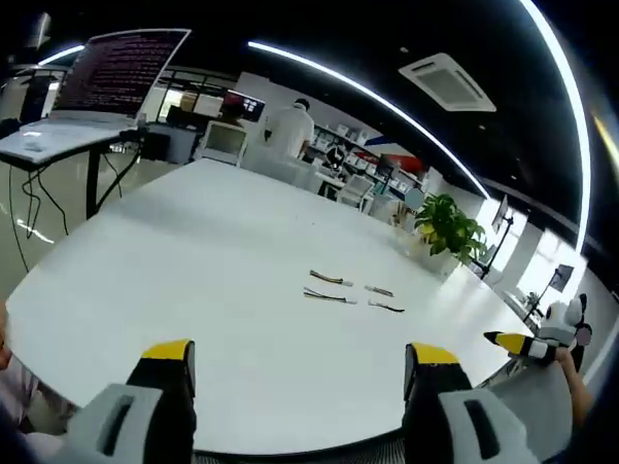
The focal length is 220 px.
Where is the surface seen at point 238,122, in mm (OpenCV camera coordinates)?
(-820, -1293, 2234)

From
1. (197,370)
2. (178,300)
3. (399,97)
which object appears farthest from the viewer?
(399,97)

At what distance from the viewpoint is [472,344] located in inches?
14.92

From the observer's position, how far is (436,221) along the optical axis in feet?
2.58

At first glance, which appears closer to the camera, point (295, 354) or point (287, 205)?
point (295, 354)

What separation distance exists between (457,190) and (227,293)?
24.797 feet

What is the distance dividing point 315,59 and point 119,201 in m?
4.12

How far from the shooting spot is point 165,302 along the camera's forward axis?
19.5 centimetres

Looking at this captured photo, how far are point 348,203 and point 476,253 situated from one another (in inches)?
101.10

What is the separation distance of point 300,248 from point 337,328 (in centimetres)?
23.1

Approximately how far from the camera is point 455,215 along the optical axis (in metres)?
0.76

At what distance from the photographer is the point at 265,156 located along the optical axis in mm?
1212

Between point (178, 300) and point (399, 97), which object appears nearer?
point (178, 300)

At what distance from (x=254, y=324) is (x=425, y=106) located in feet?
14.35

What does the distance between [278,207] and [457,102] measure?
2960 millimetres

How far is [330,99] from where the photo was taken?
4.89 meters

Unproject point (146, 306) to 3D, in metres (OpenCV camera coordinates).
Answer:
(-0.176, 0.078, 0.177)

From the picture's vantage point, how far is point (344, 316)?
12.60 inches

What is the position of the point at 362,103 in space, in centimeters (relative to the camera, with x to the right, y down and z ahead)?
(131.0, -320.4, 461.4)

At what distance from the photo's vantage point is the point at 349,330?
291mm

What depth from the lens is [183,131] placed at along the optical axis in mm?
3488

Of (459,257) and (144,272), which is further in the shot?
(459,257)

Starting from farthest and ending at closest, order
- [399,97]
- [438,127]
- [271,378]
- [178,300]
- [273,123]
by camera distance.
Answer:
[438,127], [399,97], [273,123], [178,300], [271,378]
